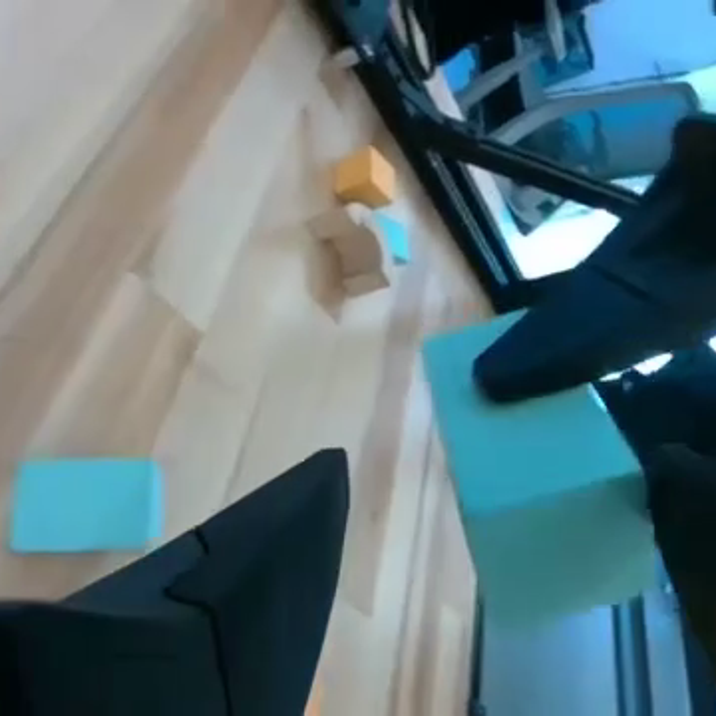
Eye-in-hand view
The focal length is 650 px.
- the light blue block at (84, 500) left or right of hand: left
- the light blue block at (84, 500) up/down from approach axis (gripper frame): down by 0.060 m
